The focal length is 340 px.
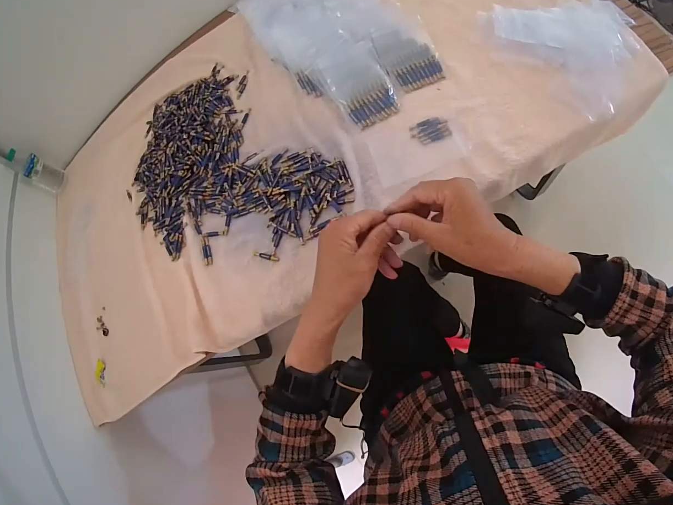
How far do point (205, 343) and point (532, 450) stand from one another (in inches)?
15.96

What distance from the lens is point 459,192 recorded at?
28.2cm

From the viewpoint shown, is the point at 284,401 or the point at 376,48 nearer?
the point at 284,401

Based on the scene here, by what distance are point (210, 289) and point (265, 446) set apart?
22.9 cm

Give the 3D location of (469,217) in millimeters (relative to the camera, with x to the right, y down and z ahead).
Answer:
(113, -30, 274)

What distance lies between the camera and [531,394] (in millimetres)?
278

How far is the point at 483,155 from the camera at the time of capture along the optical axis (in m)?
0.366

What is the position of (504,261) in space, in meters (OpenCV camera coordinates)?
(0.144, 0.009, 0.268)

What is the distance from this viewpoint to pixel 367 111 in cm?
42.4

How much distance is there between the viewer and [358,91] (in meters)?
0.424

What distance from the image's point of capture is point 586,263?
10.01 inches

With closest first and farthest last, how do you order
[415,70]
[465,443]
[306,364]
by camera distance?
[465,443]
[306,364]
[415,70]

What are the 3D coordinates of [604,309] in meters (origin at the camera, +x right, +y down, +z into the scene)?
(0.249, 0.058, 0.244)

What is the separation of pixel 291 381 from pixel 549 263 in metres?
0.267

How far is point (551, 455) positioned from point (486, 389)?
19.2 cm

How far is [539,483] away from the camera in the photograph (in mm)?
163

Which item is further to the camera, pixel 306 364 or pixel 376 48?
pixel 376 48

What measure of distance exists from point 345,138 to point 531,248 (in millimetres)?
275

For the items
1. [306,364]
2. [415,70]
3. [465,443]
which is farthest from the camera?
[415,70]

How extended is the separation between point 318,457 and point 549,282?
12.04 inches

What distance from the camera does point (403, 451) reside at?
300 mm

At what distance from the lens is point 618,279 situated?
238 millimetres
